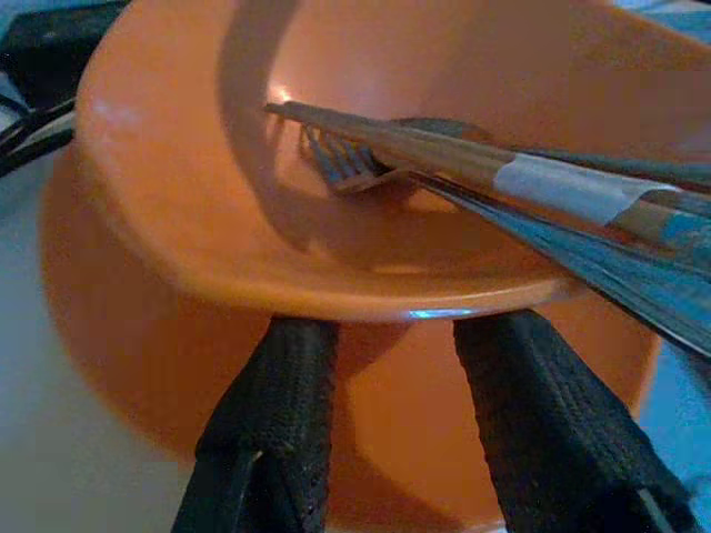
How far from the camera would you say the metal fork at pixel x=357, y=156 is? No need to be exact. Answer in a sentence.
It's about 154 mm away.
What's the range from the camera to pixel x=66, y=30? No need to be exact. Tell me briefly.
Maybe 228 mm.
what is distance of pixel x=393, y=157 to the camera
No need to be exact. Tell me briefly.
Somewhere near 129 mm.
